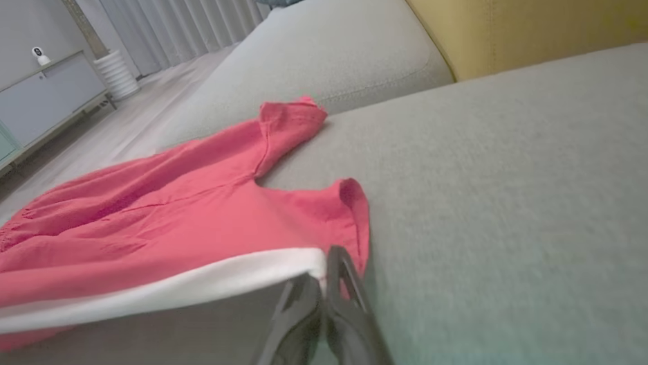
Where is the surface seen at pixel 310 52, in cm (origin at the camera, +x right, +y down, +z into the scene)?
(-2.7, -24.4, 68.4)

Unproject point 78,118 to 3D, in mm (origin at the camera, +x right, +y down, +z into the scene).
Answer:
(-2150, -556, 3019)

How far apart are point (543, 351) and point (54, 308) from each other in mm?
238

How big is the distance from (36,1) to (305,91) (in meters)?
3.543

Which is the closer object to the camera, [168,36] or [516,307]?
[516,307]

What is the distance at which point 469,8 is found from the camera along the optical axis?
476 millimetres

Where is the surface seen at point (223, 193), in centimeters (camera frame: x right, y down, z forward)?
(-7.7, 0.9, 26.3)

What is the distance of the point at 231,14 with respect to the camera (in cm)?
360.6

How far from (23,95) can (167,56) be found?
1.850 meters

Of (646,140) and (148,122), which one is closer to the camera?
(646,140)

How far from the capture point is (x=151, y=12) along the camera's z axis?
365.7 cm

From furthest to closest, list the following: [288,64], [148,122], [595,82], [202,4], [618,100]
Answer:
[202,4] → [148,122] → [288,64] → [595,82] → [618,100]

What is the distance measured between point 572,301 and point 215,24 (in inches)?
160.07

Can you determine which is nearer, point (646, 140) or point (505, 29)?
point (646, 140)

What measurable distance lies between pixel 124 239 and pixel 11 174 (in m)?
2.935

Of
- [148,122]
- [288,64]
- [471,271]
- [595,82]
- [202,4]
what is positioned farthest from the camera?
[202,4]

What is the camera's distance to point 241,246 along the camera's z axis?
0.624 feet

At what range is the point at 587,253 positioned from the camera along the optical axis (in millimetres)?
150

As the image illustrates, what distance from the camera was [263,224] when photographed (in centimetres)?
20.6

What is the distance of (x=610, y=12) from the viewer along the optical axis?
410 mm

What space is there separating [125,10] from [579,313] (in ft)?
14.741

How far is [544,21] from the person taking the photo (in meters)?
0.427

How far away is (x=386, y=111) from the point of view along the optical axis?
34.6cm
